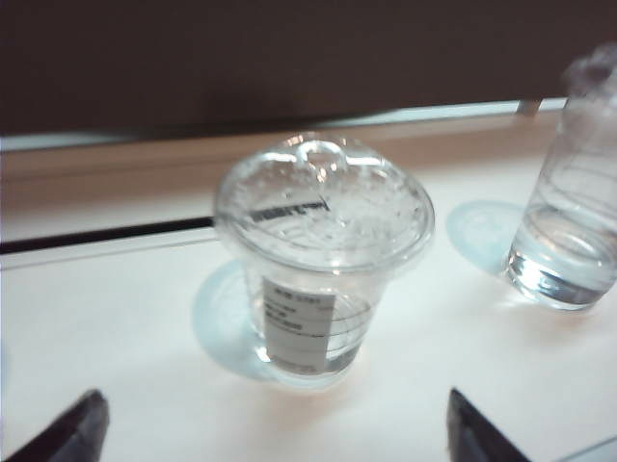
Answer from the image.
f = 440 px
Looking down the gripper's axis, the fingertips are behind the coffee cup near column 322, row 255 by 3.4 in.
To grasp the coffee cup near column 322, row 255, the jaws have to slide right.
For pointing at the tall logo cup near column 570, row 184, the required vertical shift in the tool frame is down.
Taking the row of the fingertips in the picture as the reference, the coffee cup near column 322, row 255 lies above it.
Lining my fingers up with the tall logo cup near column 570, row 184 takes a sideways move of 6.1 in right.
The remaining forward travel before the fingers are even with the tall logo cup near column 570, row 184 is 6.9 in.
